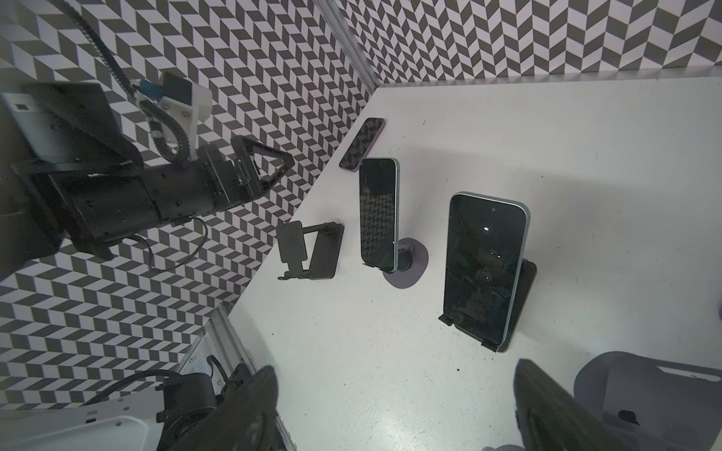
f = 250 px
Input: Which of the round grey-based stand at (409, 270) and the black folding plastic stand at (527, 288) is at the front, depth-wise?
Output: the black folding plastic stand
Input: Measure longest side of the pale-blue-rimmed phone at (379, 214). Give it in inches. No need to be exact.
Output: 6 in
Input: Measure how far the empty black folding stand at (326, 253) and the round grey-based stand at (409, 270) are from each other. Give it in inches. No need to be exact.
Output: 8 in
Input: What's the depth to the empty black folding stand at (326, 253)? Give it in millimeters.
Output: 522 mm
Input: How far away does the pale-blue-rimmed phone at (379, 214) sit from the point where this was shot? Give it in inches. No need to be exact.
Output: 14 in
